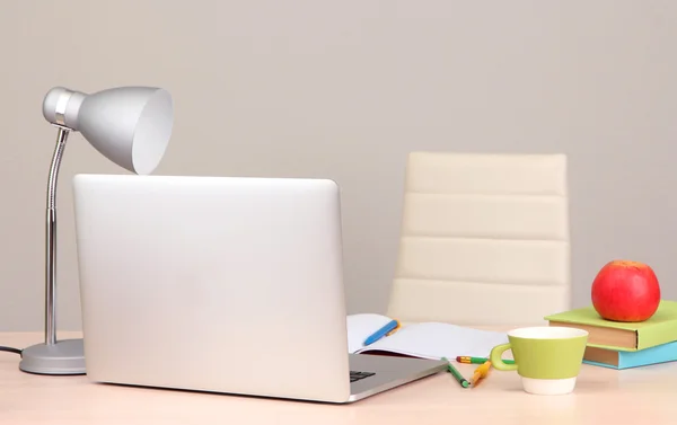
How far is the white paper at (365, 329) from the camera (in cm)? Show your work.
Opposite edges: (346, 319), (391, 319)
Actual span across the view ≈ 6.2 cm
Apparent span = 391 - 346 = 45 px
Focal length ≈ 1880 px
Distance = focal length × actual span / apparent span = 1880 × 6.2 / 45 = 259.0 cm
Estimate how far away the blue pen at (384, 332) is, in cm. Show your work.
Opposite edges: (364, 346), (398, 321)
Actual span across the view ≈ 5.8 cm
Apparent span = √((398 - 364)² + (346 - 321)²) = 42 px
Distance = focal length × actual span / apparent span = 1880 × 5.8 / 42 = 259.6 cm
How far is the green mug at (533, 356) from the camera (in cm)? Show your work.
Opposite edges: (489, 357), (583, 357)
Actual span across the view ≈ 10.8 cm
Apparent span = 583 - 489 = 94 px
Distance = focal length × actual span / apparent span = 1880 × 10.8 / 94 = 216.0 cm
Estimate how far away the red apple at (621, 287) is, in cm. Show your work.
Opposite edges: (591, 290), (660, 290)
Actual span across the view ≈ 8.6 cm
Apparent span = 660 - 591 = 69 px
Distance = focal length × actual span / apparent span = 1880 × 8.6 / 69 = 234.3 cm
